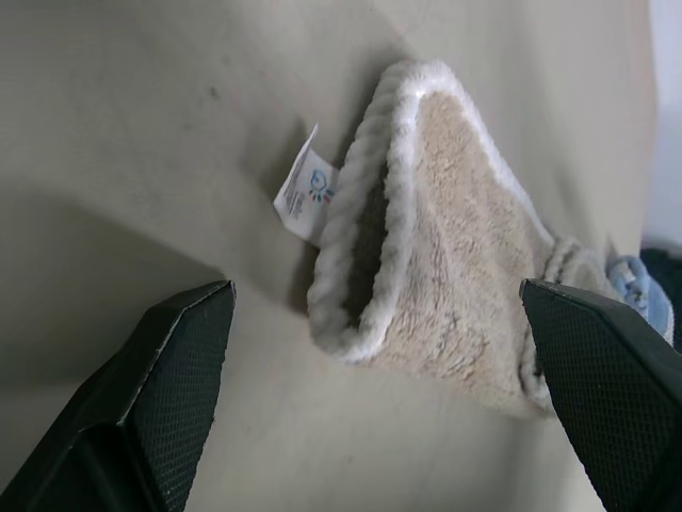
Measured from the camera, point (x=364, y=59) is 13.1 centimeters away.
The distance from the camera to the white tag at (x=302, y=198) is 11.3 centimeters.
The camera is separated from point (x=638, y=491) by 6.2 centimeters.
Seen from the camera, point (x=606, y=449) lies at a depth of 6.9 centimeters.
The white tag at (x=302, y=198) and point (x=317, y=440) sit about 7.2 centimeters from each other.
Comparing point (x=233, y=64) with point (x=317, y=440), the object at greater depth is point (x=317, y=440).
Point (x=238, y=240) appears at a camera distance of 10.1 centimeters.
